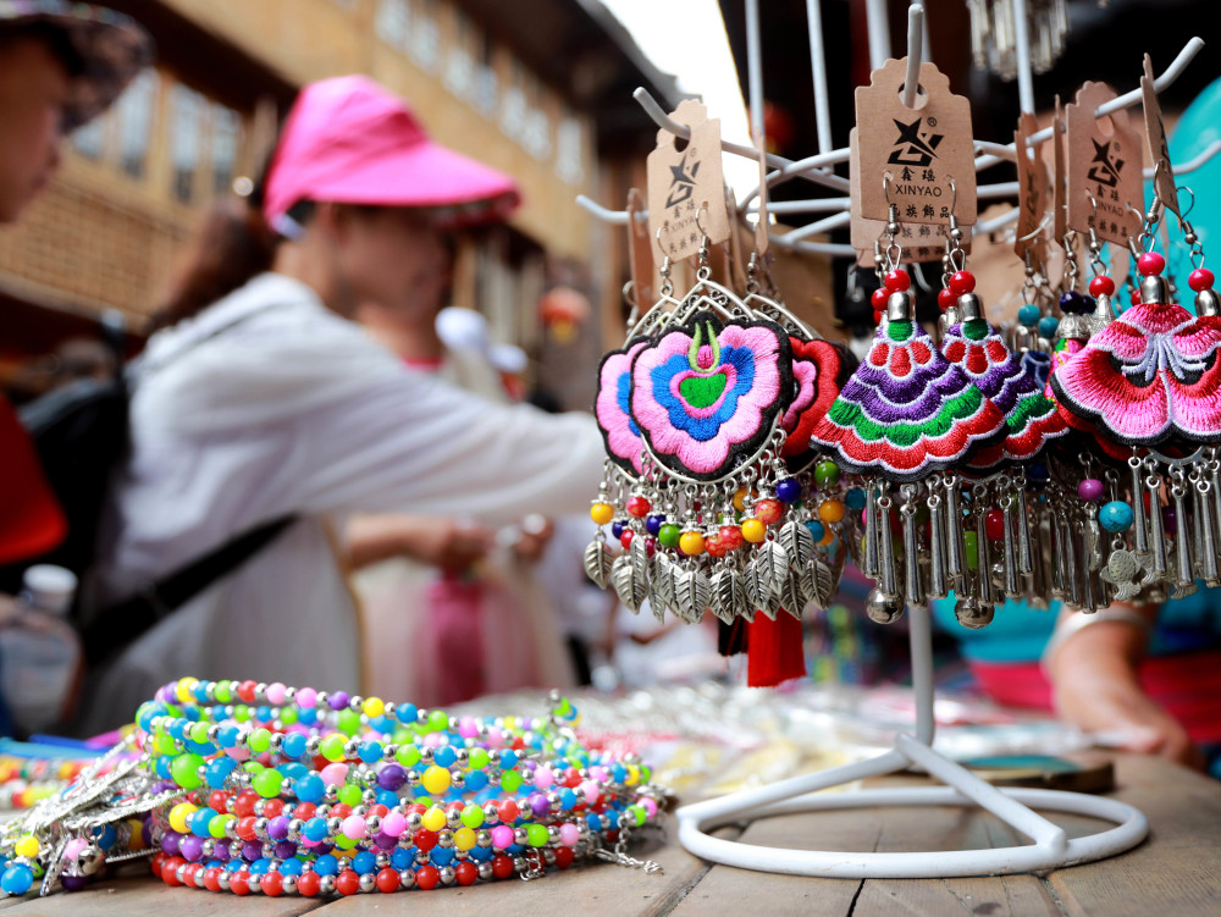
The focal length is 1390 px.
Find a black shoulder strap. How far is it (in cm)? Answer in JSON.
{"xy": [171, 591], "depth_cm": 145.6}
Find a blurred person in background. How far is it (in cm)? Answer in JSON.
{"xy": [309, 408], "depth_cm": 149.2}
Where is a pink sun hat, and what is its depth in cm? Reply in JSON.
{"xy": [375, 159], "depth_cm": 163.3}
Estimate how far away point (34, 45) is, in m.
1.44
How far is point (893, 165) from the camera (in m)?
0.76
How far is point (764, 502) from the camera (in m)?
0.75
